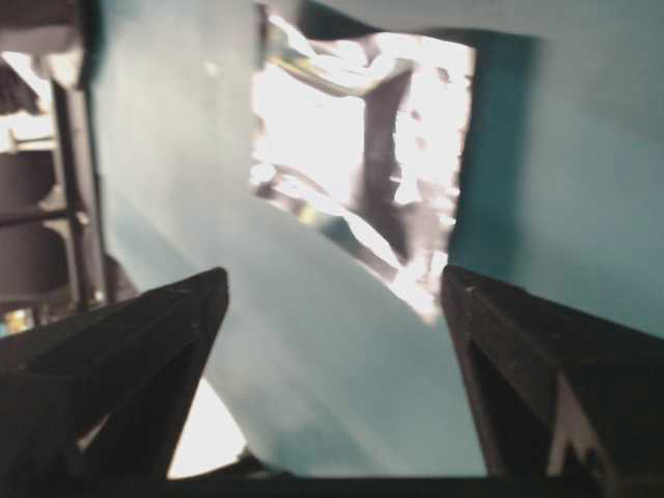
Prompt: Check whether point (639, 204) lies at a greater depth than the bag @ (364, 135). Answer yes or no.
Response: no

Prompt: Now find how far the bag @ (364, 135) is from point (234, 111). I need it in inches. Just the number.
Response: 6.6

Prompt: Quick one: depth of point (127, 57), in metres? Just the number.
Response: 0.650

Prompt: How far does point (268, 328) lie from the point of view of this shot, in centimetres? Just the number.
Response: 48.7

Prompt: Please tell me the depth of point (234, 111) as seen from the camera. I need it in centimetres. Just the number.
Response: 46.7

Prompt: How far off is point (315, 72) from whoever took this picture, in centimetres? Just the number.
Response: 34.9

